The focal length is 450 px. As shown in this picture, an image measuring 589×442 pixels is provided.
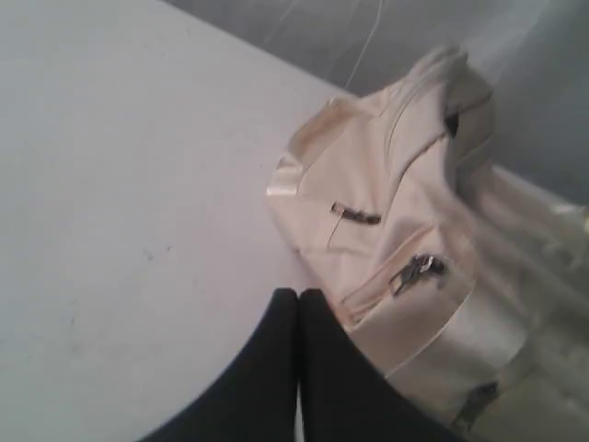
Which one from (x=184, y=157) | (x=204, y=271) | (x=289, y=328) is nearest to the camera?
(x=289, y=328)

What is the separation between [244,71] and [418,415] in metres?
0.549

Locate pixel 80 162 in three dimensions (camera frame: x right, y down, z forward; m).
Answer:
(-0.155, -0.028, 0.332)

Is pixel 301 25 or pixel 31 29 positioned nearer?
pixel 31 29

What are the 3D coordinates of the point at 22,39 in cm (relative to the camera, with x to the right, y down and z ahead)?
(-25.0, -14.9, 42.2)

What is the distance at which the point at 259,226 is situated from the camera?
36.4cm

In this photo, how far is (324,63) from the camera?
0.647m

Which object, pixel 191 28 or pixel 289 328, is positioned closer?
pixel 289 328

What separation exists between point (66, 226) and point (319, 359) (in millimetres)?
249

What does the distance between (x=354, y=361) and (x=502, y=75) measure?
1.986 feet

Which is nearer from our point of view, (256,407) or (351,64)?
(256,407)

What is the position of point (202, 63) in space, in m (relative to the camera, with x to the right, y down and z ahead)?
(-0.108, -0.163, 0.541)

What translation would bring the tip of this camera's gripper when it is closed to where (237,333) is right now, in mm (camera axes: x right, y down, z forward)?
(-36, 50, 160)

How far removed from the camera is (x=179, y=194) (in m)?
0.350

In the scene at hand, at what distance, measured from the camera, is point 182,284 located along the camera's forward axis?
0.289 m

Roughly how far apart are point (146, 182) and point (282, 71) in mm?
340

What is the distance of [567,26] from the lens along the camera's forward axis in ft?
1.782

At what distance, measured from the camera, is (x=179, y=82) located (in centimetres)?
48.2

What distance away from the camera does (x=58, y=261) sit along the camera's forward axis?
0.262m

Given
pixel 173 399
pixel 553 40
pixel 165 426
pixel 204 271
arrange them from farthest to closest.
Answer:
1. pixel 553 40
2. pixel 204 271
3. pixel 173 399
4. pixel 165 426

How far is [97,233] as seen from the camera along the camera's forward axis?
289 mm

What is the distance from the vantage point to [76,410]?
0.210 m

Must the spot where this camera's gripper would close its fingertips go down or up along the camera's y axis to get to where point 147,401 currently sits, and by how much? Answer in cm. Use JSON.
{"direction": "down", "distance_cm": 6.8}

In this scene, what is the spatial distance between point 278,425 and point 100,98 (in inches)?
15.72

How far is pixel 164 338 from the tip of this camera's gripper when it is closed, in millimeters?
161

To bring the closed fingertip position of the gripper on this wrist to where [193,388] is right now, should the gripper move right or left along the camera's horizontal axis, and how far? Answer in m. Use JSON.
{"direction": "left", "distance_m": 0.054}

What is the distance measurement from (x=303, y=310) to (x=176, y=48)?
0.502 meters
